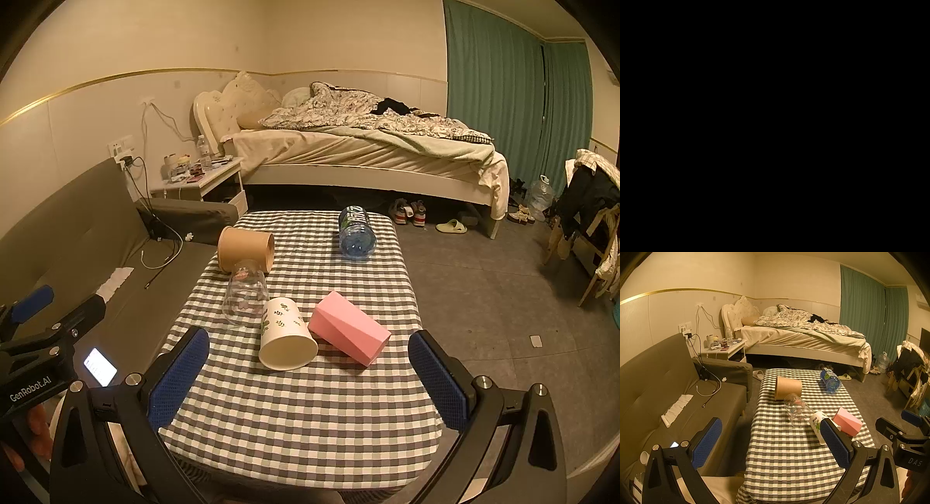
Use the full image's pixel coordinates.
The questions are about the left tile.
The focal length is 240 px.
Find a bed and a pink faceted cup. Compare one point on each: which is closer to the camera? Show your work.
Bed: pixel (368, 155), depth ~ 130.4 cm
Pink faceted cup: pixel (351, 334), depth ~ 27.7 cm
Comparison: 27.7 < 130.4
Answer: pink faceted cup
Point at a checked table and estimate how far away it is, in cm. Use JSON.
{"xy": [294, 419], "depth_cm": 23.7}
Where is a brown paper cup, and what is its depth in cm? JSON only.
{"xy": [245, 248], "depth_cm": 39.8}
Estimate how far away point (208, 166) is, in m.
1.160
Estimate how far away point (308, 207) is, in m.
1.765
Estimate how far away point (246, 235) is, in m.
0.409
